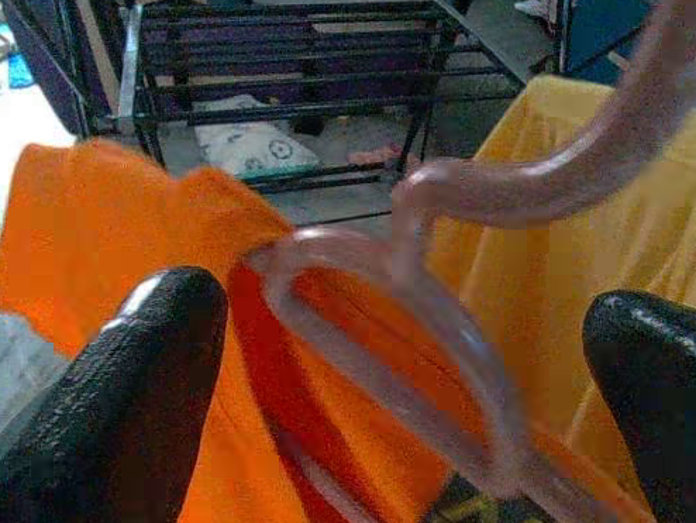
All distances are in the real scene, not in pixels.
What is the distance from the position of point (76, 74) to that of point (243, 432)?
58.7 centimetres

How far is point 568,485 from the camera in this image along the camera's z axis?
113mm

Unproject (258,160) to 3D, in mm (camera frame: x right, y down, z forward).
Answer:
(-184, -208, 1194)

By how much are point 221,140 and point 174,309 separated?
3.838 ft

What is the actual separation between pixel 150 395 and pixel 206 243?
8.3cm

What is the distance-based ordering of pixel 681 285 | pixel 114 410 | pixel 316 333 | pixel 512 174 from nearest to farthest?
pixel 114 410 < pixel 512 174 < pixel 316 333 < pixel 681 285

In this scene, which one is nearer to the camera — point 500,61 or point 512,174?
point 512,174

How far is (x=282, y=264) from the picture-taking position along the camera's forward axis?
13.7 centimetres

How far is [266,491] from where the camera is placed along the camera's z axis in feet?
0.516

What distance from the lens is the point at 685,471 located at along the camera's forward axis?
71mm

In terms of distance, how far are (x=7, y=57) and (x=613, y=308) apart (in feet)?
6.115

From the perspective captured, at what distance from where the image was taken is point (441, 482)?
13.3 centimetres

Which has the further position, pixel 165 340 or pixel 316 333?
pixel 316 333

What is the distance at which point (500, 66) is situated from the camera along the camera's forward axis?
0.743 metres

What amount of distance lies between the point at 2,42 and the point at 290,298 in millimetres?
1846

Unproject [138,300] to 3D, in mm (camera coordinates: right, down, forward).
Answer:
(-31, 6, 86)

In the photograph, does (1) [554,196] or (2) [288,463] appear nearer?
(1) [554,196]

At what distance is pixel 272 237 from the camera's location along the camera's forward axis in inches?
5.72

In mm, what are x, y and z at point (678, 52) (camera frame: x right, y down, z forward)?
(42, -27, 71)

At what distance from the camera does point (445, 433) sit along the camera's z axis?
0.127 metres

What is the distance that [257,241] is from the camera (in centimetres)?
14.6

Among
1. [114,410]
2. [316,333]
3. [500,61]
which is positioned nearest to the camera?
[114,410]

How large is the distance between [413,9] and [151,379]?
97.8 centimetres
